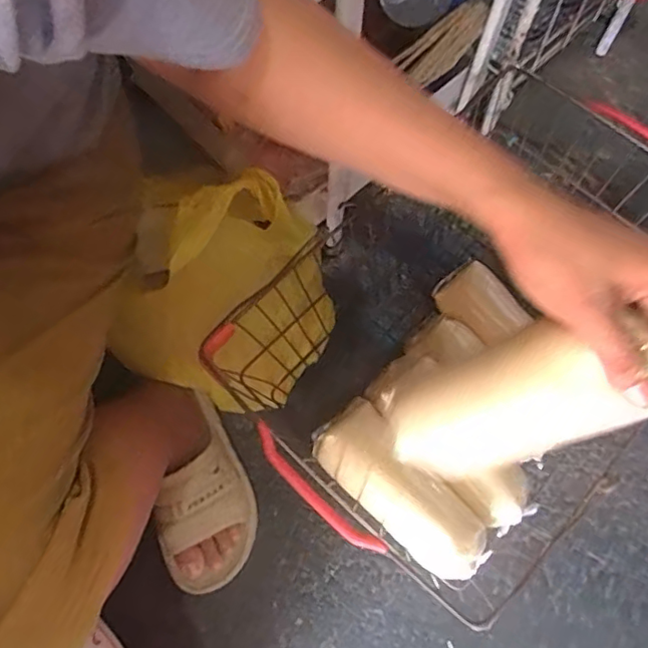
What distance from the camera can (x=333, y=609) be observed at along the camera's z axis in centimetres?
62.0

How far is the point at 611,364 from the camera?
0.276 metres

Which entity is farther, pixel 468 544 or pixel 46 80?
pixel 468 544

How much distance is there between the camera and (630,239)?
0.893 ft

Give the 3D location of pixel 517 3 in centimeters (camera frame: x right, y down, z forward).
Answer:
(21.5, -35.8, 65.4)

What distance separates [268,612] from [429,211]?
52.6 centimetres

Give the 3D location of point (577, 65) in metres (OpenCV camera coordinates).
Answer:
(0.389, -0.397, 0.901)

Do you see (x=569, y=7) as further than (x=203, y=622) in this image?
Yes

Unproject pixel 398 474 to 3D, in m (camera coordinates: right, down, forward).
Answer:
(0.062, 0.126, 0.489)

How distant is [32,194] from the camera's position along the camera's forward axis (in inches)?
13.37

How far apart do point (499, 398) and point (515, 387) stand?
0.011 m

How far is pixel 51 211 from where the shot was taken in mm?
344

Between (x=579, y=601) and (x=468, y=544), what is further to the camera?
(x=579, y=601)

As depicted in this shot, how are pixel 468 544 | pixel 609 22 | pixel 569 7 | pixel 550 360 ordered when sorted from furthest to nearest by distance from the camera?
pixel 609 22 > pixel 569 7 > pixel 468 544 > pixel 550 360

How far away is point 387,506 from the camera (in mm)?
491

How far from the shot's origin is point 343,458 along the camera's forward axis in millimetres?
500

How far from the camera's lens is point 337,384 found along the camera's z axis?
74.1cm

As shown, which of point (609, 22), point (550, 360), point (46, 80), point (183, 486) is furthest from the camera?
point (609, 22)

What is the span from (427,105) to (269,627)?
54.8cm

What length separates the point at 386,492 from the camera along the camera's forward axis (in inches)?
19.26

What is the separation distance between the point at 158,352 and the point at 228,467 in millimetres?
147

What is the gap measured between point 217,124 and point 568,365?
0.483 meters

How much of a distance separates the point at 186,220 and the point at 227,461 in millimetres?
289
